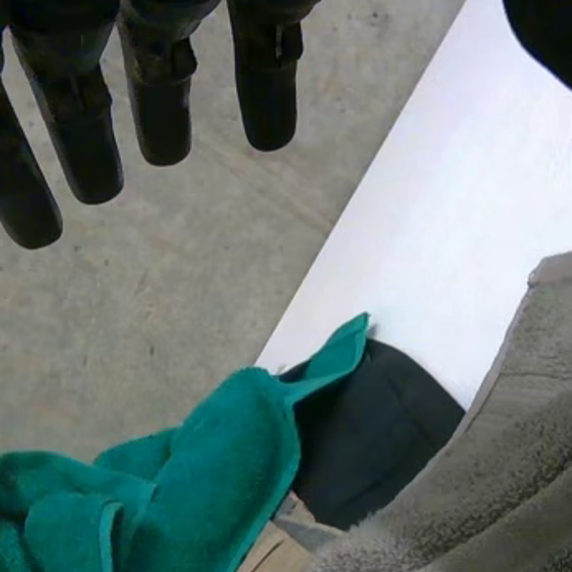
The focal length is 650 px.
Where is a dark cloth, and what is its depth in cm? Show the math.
Location: (372, 429)
Edges: (301, 496), (425, 372)
Span in pixels = √((425 − 301)² + (496 − 372)²) = 175 px
Physical span ≈ 10.8 cm
Depth = focal length × physical span / span in pixels = 650 × 10.8 / 175 = 40.1 cm
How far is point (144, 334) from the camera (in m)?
0.653
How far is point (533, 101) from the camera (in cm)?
43.2
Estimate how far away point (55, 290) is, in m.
0.620
